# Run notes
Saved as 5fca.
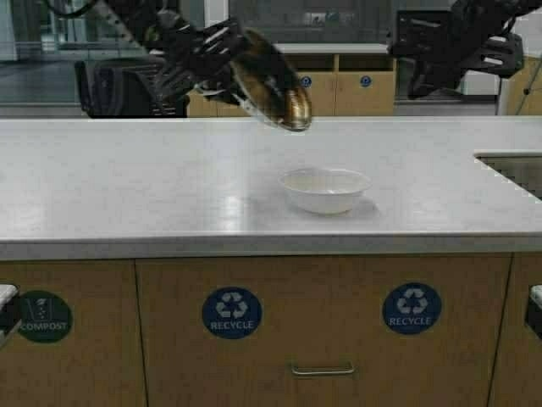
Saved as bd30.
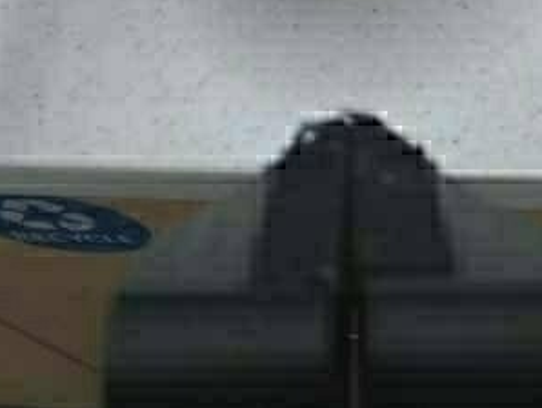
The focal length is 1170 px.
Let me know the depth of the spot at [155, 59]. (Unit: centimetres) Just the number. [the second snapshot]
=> 43.7
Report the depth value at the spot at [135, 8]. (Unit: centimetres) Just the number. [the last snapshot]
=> 44.4
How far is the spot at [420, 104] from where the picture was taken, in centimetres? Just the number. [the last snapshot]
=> 40.5
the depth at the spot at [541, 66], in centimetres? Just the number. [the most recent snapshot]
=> 39.6
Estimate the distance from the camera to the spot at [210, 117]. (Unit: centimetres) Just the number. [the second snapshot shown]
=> 42.5
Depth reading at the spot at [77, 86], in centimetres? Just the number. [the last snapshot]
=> 44.3
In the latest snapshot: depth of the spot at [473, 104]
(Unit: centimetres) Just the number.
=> 40.0
